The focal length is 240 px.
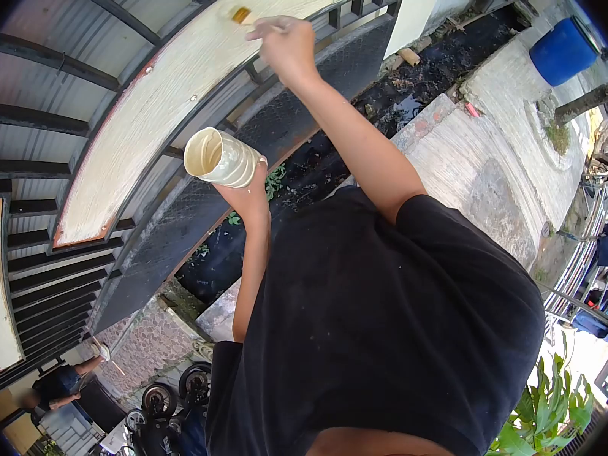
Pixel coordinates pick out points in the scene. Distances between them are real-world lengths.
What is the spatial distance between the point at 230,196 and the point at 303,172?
1.341 m

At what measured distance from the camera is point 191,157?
0.345 metres

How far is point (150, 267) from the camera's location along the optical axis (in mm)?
1006

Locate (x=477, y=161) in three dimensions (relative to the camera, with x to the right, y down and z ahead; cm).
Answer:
(118.4, -45.1, 122.4)

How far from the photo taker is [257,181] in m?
0.401

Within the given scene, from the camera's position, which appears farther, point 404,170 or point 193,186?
point 193,186

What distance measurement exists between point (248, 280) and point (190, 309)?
61.48 inches

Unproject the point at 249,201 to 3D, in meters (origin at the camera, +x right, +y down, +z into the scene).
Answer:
(-0.096, -0.048, 0.406)

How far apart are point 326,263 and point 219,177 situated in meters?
0.207

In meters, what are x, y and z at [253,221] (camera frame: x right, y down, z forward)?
(-0.089, -0.011, 0.411)

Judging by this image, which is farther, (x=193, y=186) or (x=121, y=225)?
(x=193, y=186)

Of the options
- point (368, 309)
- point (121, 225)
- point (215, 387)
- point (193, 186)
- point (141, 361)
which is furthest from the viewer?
point (141, 361)

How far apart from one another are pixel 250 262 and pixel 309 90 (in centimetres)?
30.1

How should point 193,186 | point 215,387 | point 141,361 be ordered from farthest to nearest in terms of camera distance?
point 141,361, point 193,186, point 215,387

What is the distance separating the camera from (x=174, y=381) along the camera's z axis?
1.815 meters

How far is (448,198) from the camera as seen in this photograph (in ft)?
4.280

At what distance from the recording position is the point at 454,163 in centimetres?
126.4

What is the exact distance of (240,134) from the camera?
2.326 ft

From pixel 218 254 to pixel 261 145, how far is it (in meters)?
1.283

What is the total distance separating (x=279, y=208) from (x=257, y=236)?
1.394 meters

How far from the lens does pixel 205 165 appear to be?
0.387 m

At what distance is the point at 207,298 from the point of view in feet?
6.408
